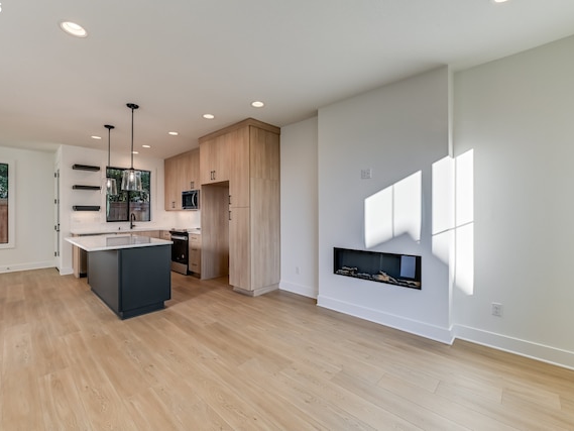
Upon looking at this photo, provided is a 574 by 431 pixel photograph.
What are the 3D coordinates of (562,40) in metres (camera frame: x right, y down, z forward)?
(2.33, -1.48, 2.32)

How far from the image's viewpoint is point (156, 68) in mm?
2536

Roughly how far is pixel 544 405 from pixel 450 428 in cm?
78

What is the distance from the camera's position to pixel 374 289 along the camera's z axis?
125 inches

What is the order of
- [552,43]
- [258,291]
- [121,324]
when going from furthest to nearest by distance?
[258,291] → [121,324] → [552,43]

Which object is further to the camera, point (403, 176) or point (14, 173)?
point (14, 173)

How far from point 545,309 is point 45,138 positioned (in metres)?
7.59

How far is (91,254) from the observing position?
4.32 m

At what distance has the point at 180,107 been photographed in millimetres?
3507

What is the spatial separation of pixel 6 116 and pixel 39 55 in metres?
2.34

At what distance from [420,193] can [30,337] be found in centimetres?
435

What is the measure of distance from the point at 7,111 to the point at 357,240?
5.01 m

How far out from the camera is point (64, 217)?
538 cm

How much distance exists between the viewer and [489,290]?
2664 mm

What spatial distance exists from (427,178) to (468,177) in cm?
40

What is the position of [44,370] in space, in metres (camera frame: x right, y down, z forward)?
(-2.00, 1.28, 2.11)

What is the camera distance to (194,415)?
5.55 feet

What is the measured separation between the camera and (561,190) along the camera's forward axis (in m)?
2.34

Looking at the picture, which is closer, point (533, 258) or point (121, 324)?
point (533, 258)

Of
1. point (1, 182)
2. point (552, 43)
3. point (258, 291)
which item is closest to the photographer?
point (552, 43)

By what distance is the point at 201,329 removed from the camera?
2935mm

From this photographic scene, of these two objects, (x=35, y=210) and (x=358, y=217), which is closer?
(x=358, y=217)

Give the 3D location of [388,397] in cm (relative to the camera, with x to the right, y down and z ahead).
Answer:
(72, 129, 190)
